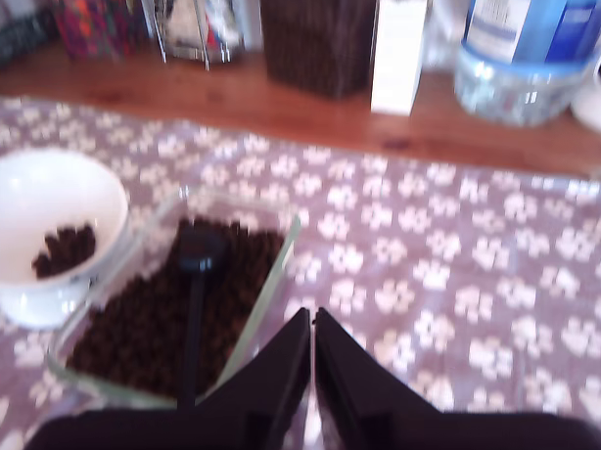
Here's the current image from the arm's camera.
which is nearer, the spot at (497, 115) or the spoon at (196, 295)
the spoon at (196, 295)
